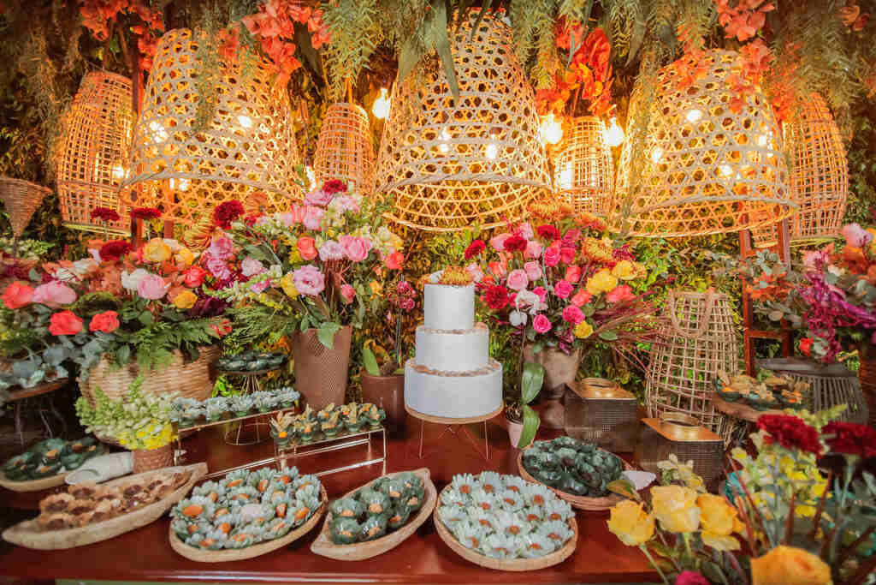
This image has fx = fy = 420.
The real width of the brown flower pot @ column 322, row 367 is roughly 0.6 ft.
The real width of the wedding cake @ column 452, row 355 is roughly 0.7 ft.
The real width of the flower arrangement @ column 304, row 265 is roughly 2.0 ft.
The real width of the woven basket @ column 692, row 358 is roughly 0.9 ft.
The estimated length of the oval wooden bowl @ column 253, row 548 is 0.9 ft.
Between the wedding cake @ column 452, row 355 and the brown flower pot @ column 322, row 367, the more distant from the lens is the brown flower pot.
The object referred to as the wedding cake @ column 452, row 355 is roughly 1.4 ft long.
